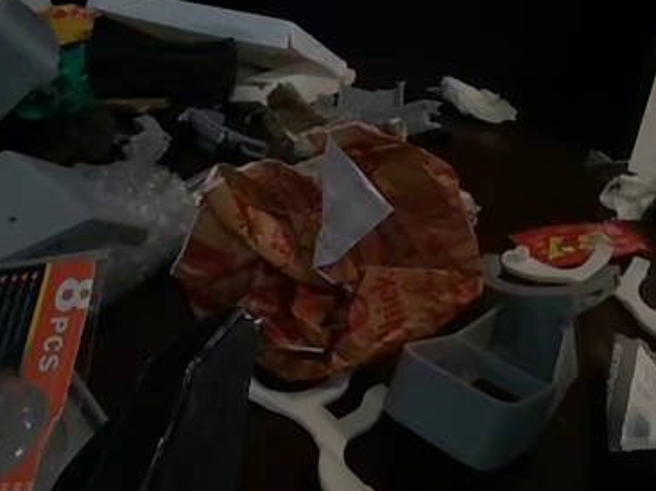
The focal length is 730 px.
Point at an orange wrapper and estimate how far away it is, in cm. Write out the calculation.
Pixel: (407, 278)
Endpoints: (190, 297), (465, 211)
Span in the image = sqrt((465 - 190)^2 + (297 - 211)^2) = 288 px
Physical span ≈ 12.7 cm
Distance = focal length * physical span / span in the image = 730 * 12.7 / 288 = 32.2 cm
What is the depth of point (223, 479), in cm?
8.9
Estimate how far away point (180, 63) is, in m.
0.51
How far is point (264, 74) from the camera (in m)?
0.55
